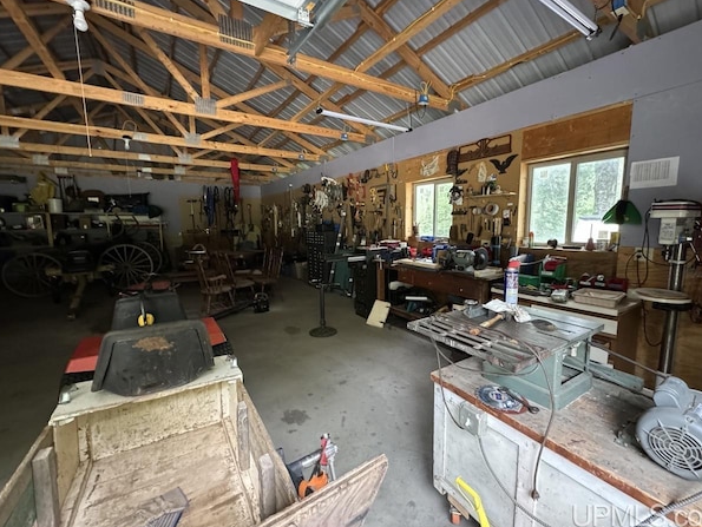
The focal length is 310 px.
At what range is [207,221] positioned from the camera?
365 inches

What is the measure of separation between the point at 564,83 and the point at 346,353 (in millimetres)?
3261

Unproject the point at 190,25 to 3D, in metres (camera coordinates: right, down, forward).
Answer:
(-1.26, -1.88, 2.43)

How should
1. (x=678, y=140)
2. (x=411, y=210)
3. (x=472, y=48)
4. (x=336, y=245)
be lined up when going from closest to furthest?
(x=678, y=140), (x=472, y=48), (x=411, y=210), (x=336, y=245)

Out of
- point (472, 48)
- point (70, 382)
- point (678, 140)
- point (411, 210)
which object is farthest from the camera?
point (411, 210)

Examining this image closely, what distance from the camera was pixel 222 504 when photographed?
1184 millimetres

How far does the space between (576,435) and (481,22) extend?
323cm

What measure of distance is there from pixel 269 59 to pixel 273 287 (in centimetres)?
423

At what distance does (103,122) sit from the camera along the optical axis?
23.9 feet

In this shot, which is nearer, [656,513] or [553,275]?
[656,513]

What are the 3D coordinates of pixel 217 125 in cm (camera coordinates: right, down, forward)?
(-310, -323, 719)

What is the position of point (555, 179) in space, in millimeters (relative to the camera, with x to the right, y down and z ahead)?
(2008, -824, 2940)

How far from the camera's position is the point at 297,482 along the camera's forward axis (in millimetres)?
1187

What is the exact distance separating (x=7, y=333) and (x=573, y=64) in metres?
6.97

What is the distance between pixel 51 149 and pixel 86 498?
6.89 metres

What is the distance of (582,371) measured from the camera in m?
1.27

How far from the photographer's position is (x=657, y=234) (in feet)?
7.29

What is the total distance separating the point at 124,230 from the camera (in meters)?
7.29

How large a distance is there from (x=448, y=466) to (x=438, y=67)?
369 cm

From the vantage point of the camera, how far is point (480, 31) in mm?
2753

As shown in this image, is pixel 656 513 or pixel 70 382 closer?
pixel 656 513

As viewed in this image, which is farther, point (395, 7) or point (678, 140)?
point (395, 7)

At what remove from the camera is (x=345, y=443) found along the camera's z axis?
1.92 metres
